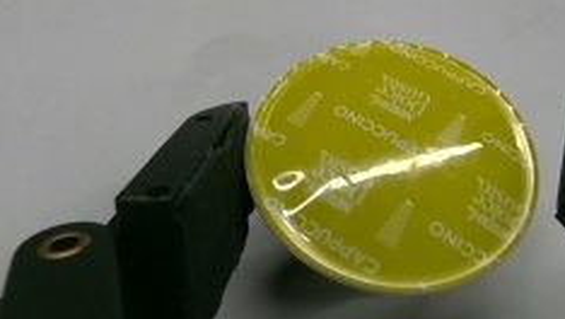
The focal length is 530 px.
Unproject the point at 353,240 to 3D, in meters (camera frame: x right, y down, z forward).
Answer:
(0.013, 0.014, 0.092)

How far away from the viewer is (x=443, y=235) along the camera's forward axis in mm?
91

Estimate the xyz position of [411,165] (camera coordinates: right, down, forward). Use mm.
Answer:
(25, 1, 100)

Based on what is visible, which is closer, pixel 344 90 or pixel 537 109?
pixel 344 90

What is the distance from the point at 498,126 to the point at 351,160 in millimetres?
35

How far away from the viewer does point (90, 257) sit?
73mm

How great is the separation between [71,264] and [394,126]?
2.55 inches

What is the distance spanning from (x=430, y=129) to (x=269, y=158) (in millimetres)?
35

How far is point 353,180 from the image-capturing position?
98 mm

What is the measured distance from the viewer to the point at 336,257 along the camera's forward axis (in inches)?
3.58

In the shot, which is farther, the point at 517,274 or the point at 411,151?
the point at 517,274

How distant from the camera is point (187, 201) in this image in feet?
0.257

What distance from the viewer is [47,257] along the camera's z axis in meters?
0.074

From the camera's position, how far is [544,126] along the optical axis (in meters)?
0.185

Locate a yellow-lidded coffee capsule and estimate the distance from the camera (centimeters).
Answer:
(392, 167), 10.0 centimeters

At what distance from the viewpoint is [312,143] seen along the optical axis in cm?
10.4

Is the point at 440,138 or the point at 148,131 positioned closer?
the point at 440,138

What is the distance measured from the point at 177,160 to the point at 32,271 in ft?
0.084
